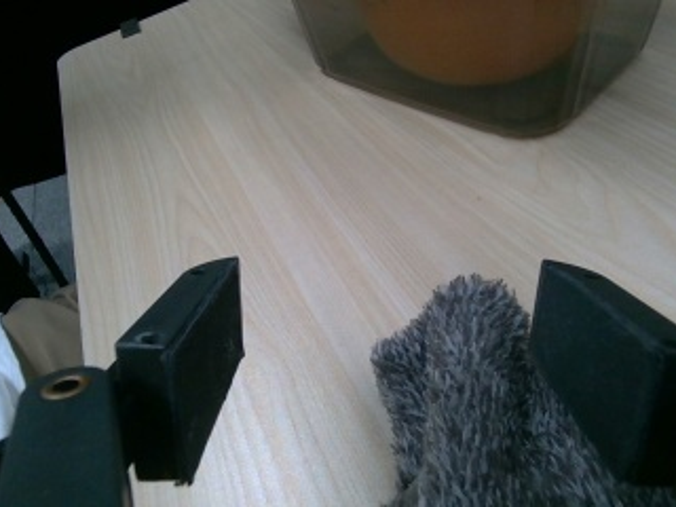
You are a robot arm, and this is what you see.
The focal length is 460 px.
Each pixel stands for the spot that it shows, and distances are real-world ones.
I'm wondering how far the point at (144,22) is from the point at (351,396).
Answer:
52.6 cm
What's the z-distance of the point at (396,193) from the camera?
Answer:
24.5 cm
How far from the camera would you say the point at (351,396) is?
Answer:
17.7 cm
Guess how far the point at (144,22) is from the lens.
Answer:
52.7 cm
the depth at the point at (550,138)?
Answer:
24.6 cm
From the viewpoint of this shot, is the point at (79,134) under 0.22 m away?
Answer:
no
